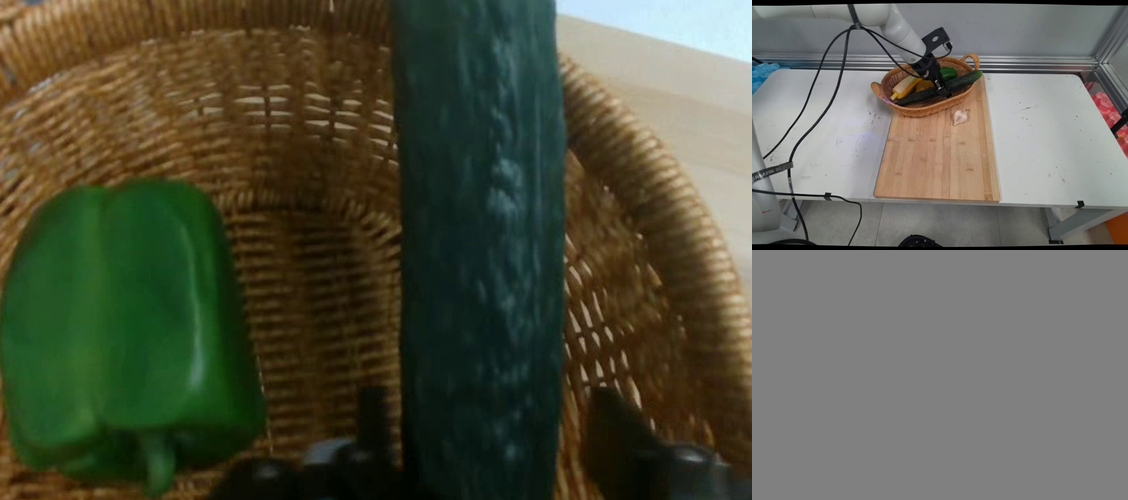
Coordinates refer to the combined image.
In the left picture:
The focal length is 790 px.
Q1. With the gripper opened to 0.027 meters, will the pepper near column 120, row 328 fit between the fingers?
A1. nope

